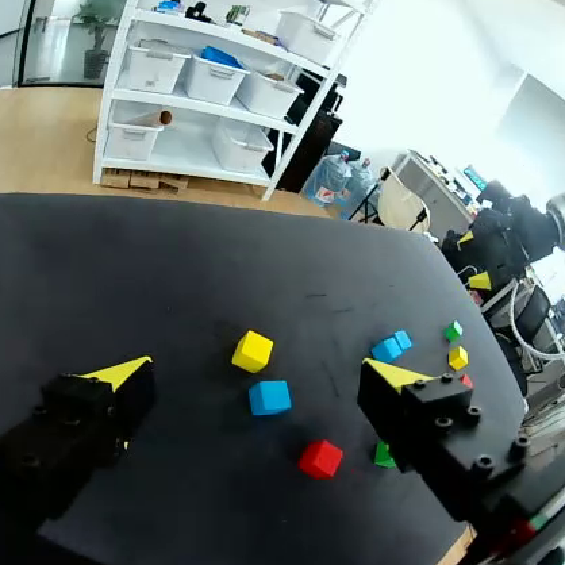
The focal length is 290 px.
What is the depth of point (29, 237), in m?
0.272
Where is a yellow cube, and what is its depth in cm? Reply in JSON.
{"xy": [252, 350], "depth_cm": 27.7}
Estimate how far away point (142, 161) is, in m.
1.406
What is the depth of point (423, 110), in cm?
238.4
